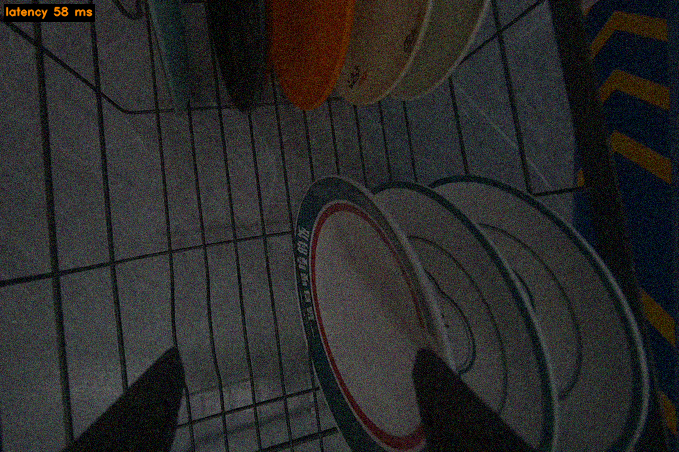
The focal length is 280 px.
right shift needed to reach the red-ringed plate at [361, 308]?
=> Yes
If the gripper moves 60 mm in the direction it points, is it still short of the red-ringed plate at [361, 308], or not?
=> Yes
